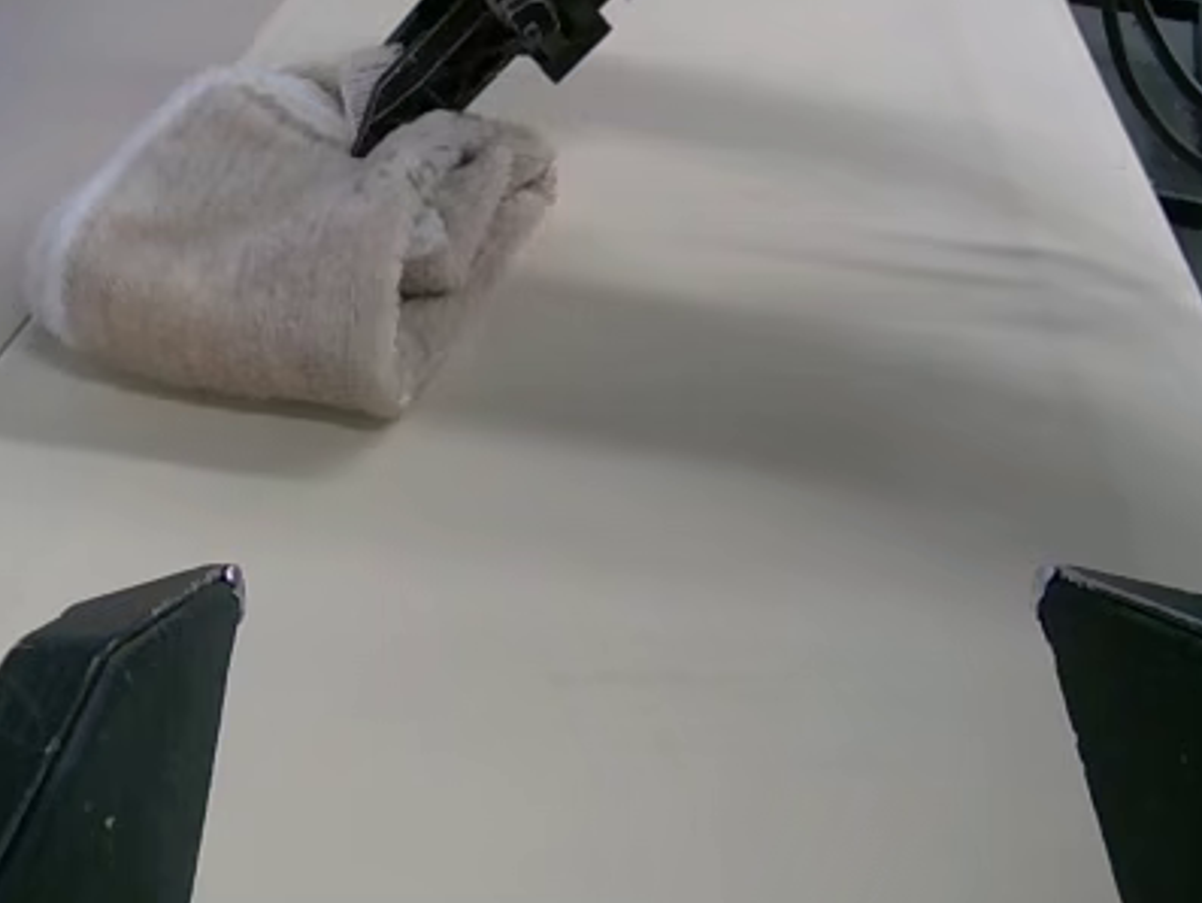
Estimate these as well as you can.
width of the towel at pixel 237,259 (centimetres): 12
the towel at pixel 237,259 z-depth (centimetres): 33
